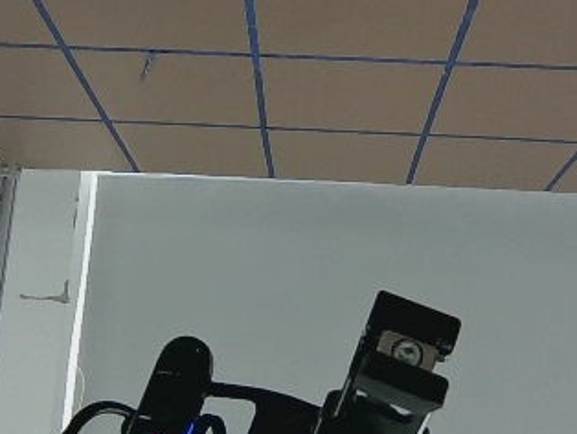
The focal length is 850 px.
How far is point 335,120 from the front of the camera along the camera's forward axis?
4.062 feet

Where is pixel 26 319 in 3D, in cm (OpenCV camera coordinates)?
(-79.2, 30.9, 256.2)

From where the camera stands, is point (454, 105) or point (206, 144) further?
point (206, 144)

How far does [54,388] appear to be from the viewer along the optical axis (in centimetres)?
251.2

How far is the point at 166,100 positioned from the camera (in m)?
1.20

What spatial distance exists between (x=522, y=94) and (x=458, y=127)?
0.452ft

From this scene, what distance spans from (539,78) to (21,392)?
1.95 metres

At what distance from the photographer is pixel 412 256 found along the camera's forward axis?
254.6 centimetres

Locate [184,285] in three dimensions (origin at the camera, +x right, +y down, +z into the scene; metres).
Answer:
(-0.313, 0.208, 2.561)

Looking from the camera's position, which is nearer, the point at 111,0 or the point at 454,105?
the point at 111,0

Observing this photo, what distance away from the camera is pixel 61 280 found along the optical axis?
2.58 metres

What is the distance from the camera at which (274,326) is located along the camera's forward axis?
2.52 meters

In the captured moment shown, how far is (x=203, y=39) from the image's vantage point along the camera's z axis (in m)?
1.02

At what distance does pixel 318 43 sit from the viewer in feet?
3.34

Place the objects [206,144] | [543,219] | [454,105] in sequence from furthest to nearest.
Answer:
1. [543,219]
2. [206,144]
3. [454,105]

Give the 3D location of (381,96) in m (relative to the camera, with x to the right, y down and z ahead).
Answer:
(0.124, -0.161, 1.153)

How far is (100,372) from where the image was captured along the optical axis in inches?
99.00

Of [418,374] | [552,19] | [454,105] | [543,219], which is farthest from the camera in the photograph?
[543,219]

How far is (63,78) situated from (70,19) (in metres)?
0.16

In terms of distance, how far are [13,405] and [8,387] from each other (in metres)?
0.06

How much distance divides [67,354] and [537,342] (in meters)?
1.38

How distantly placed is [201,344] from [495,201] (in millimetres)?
2307

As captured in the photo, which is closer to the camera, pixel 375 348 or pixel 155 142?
pixel 375 348
